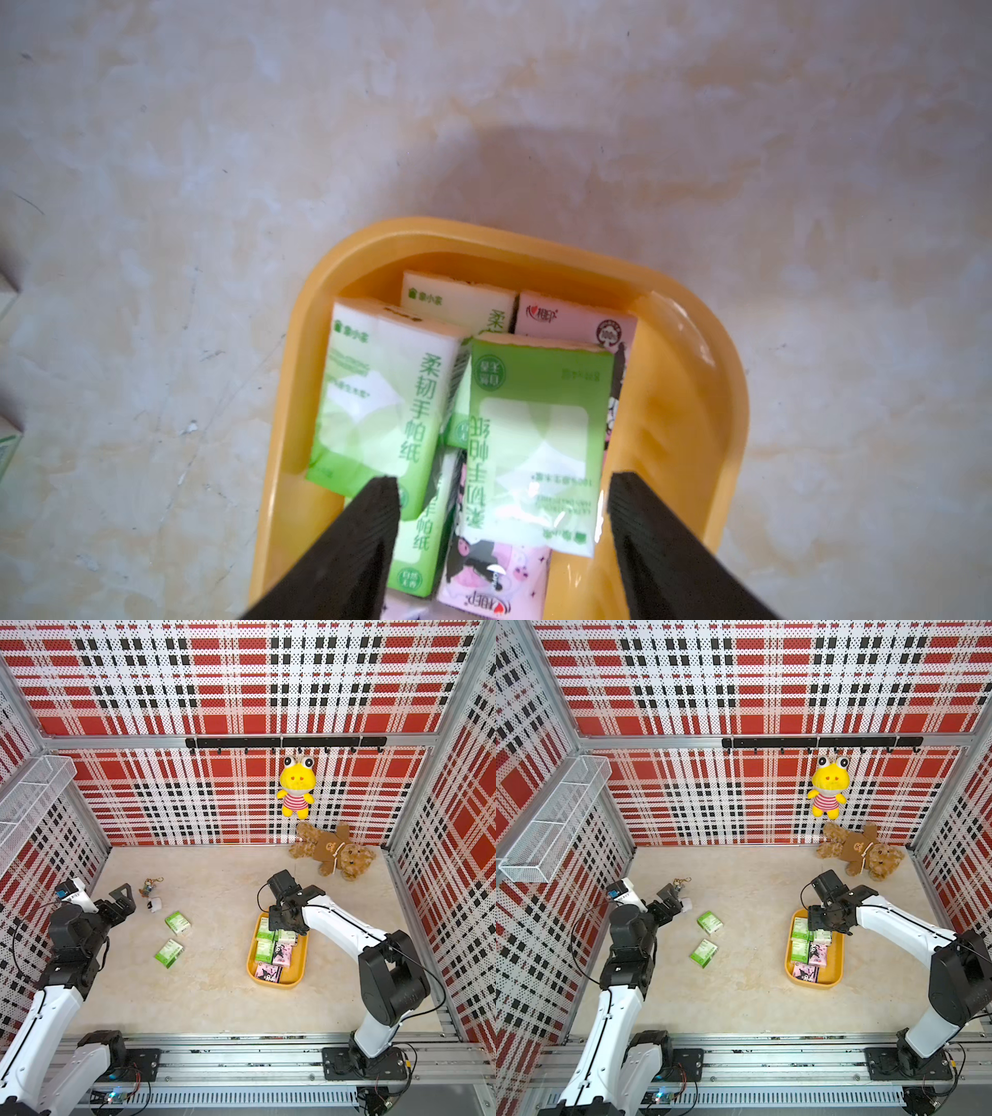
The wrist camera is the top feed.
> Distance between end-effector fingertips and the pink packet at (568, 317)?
Roughly 3.2in.
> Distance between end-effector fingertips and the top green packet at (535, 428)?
Roughly 1.4in.
